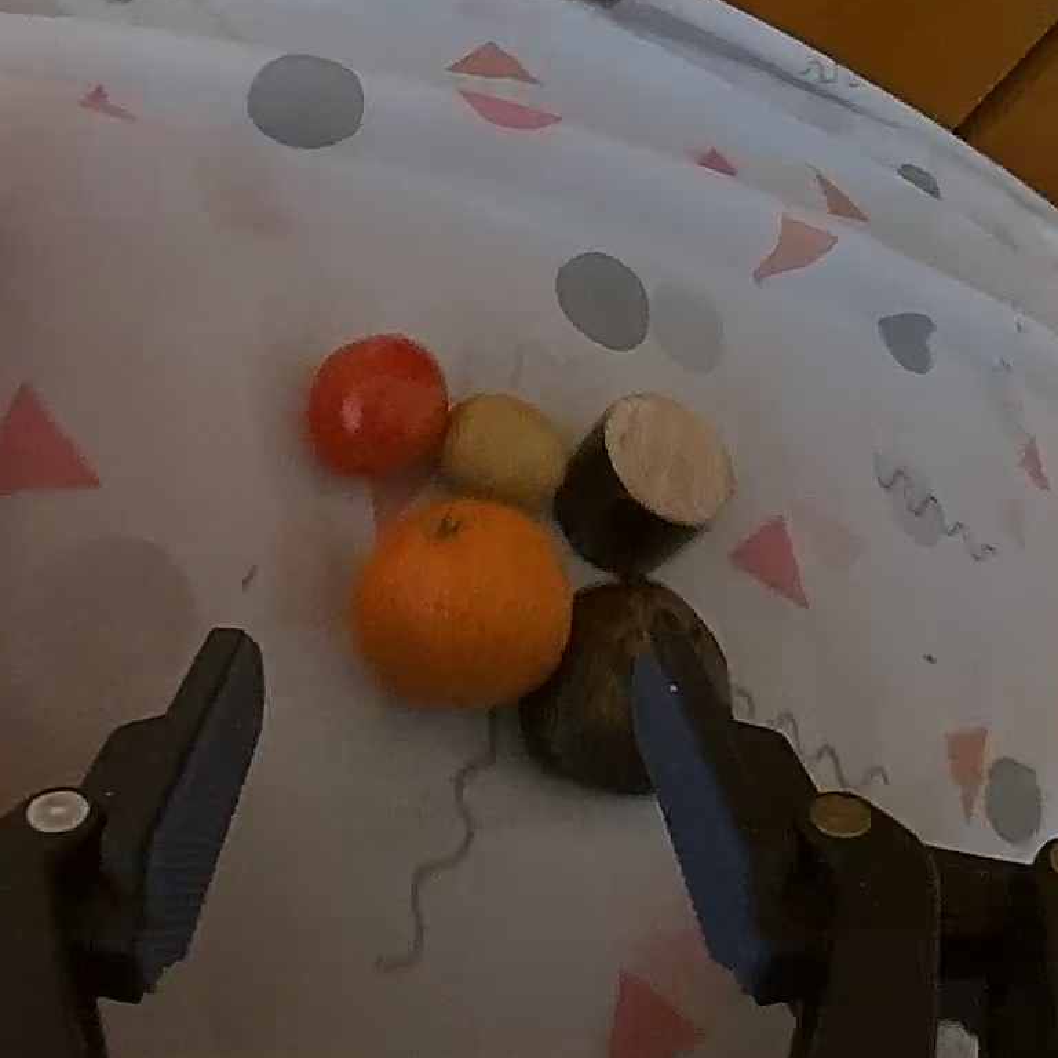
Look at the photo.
<question>From this view, does the red tomato seen at [378, 404] appear wider than 1.2cm? Return a boolean.</question>
<answer>True</answer>
<question>Camera directions only: what left/right, up/down and forward/back move takes the small tan fruit seen at [504, 448] to the red tomato seen at [378, 404]?</question>
<answer>Left: 2.5cm / up: 0.9cm / back: 0.9cm.</answer>
